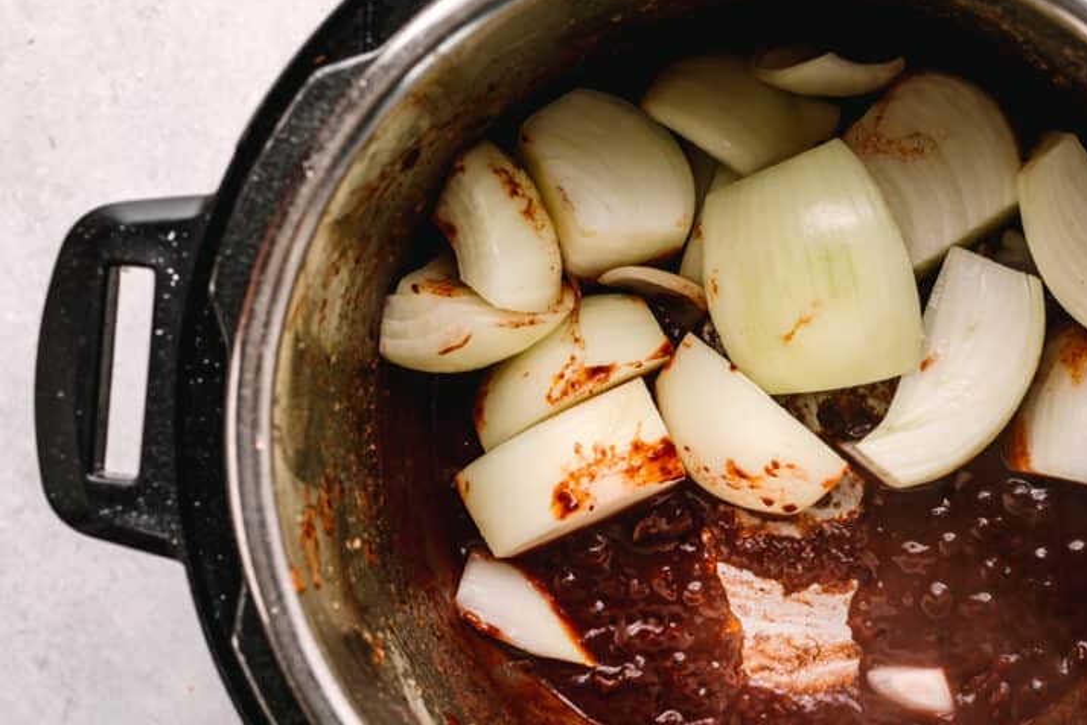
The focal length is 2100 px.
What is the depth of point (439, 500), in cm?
54.0
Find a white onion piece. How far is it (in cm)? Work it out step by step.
Pixel: (809, 277)
Endpoints: (769, 168), (853, 383)
Span in the image = √((853 − 769)² + (383 − 168)²) = 231 px
Actual span ≈ 5.6 cm
Depth = focal length × actual span ÷ span in the image = 2100 × 5.6 ÷ 231 = 50.9 cm
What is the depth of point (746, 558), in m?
0.536
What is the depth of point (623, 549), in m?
0.536
